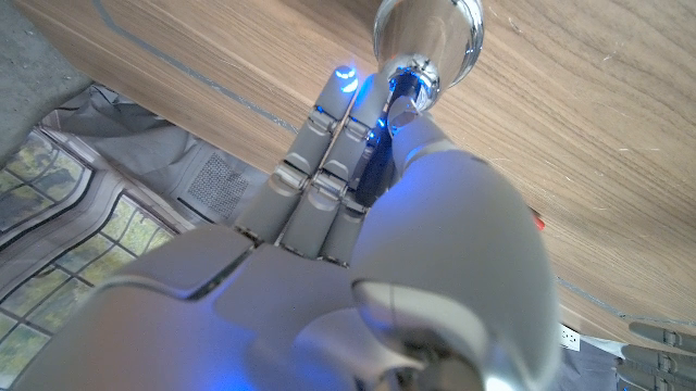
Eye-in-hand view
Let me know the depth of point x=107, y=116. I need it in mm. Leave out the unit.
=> 548
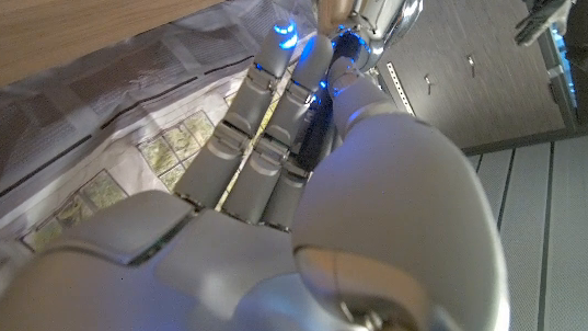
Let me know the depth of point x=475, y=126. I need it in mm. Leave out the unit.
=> 1820
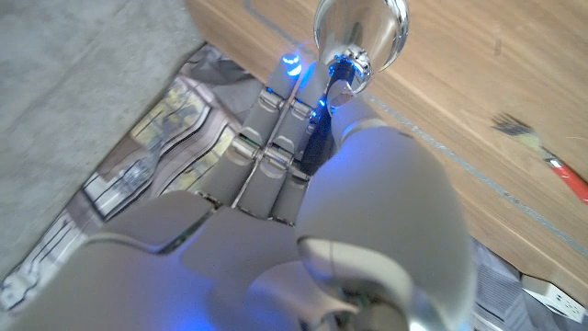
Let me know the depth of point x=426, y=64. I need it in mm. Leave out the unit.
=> 301
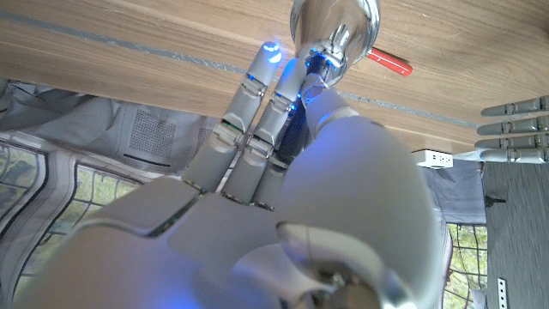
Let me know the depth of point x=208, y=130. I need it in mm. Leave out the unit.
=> 597
